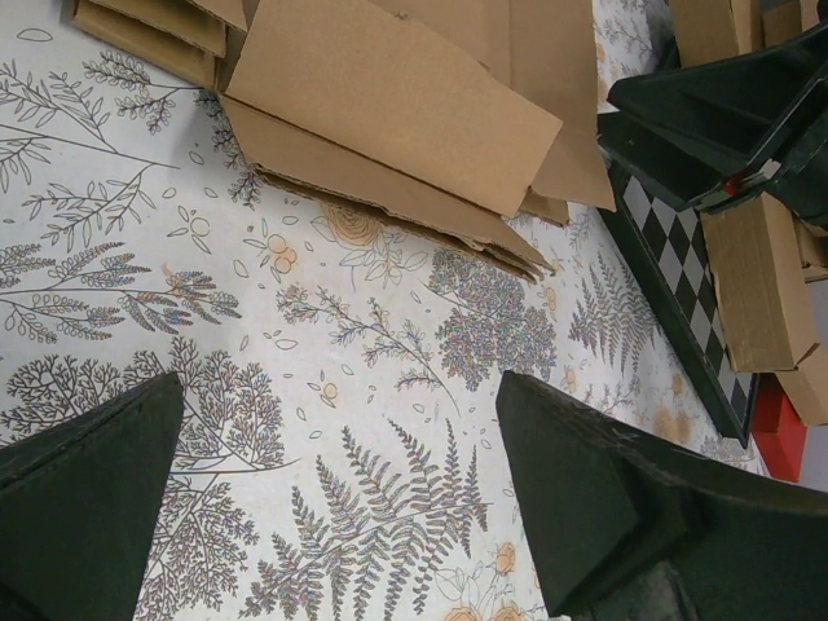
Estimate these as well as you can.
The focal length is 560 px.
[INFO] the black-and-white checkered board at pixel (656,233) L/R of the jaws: right
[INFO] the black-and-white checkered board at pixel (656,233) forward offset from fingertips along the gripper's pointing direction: 10.7 inches
